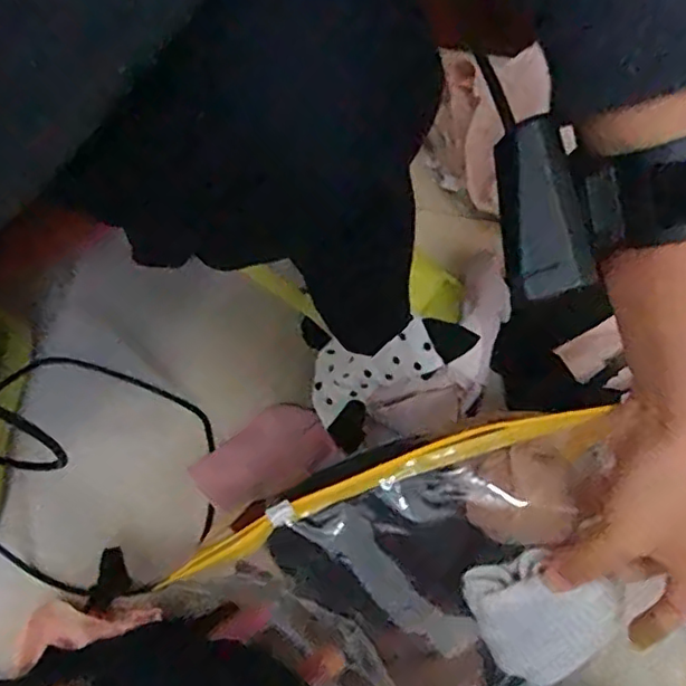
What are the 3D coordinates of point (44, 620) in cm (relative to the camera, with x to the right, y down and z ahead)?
(-22.8, 21.1, 50.6)

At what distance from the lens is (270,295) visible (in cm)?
60.9

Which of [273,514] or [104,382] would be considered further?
[104,382]

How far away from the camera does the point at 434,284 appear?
59.0cm

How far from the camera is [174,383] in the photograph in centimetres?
59.6

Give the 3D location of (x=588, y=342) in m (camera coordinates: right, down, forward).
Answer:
(0.191, 0.001, 0.530)

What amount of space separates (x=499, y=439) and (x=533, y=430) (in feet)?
0.054

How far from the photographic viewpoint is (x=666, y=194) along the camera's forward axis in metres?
0.260

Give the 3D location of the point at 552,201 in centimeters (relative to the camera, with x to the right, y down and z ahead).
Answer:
(8.2, -5.4, 27.3)

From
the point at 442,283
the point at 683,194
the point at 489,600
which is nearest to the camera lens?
the point at 683,194

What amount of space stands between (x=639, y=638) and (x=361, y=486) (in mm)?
173

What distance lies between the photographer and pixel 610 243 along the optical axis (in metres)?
0.274

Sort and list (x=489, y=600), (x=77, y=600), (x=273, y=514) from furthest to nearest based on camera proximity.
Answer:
(x=77, y=600) → (x=489, y=600) → (x=273, y=514)

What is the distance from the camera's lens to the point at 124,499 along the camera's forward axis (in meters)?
0.563

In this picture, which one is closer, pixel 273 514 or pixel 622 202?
pixel 622 202

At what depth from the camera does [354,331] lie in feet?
1.515

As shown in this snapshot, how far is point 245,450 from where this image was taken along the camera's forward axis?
0.555 metres

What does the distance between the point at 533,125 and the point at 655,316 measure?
8.9 cm

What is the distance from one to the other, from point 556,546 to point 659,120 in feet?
0.650

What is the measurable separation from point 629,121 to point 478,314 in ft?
0.986

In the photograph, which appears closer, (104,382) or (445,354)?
(445,354)

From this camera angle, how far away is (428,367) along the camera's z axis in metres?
0.528

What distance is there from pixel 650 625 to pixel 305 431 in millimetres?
303
